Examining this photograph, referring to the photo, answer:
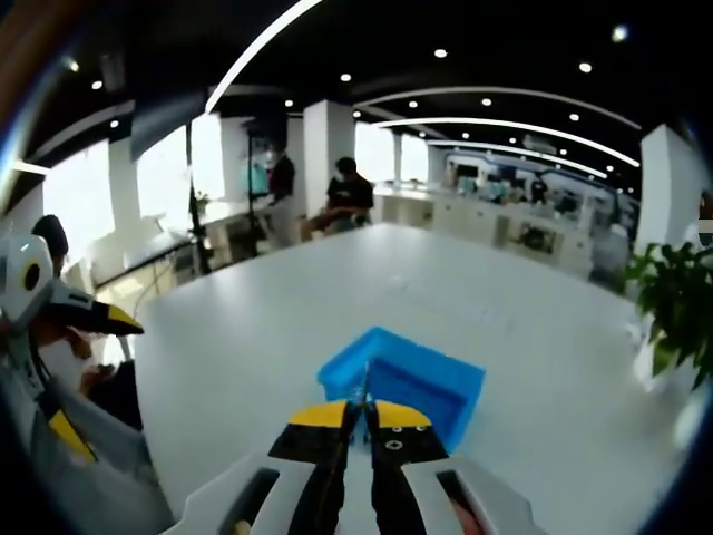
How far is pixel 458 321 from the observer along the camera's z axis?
1.424ft

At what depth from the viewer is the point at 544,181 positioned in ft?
11.769

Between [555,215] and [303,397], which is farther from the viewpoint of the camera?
[555,215]

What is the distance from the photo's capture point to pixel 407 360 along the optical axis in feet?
1.038

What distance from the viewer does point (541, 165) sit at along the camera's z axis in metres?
3.545

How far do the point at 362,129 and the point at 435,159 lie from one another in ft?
6.876

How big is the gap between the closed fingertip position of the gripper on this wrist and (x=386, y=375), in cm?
20.6

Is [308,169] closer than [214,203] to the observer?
No

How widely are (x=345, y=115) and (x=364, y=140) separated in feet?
3.785

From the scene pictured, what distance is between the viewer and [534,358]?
0.321 m

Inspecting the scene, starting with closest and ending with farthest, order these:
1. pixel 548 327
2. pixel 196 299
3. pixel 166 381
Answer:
pixel 166 381 < pixel 548 327 < pixel 196 299

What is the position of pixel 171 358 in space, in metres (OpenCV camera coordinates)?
(-0.343, 0.132, 0.315)

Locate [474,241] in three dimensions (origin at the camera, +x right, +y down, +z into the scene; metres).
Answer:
(1.253, -0.486, 2.348)

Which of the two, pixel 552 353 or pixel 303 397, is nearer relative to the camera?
pixel 303 397

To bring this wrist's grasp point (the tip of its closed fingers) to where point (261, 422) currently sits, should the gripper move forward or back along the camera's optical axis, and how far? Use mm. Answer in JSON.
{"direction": "forward", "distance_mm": 114}

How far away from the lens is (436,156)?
5.128 metres

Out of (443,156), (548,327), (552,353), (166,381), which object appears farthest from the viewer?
(443,156)

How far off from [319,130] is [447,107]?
2410 mm

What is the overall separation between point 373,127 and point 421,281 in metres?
5.107

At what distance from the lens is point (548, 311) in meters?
0.448

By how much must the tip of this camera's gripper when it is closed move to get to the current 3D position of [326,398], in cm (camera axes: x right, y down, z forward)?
(-4.4, 7.8, 14.3)

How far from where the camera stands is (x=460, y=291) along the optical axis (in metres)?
0.543

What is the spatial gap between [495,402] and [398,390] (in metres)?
0.141

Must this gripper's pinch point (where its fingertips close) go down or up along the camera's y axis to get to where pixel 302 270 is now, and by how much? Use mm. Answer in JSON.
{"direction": "up", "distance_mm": 105}

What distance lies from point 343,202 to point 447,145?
441.0cm

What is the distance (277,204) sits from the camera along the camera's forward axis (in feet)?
7.189

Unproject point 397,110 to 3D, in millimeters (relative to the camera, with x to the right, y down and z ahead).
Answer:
(745, -3457, 3709)
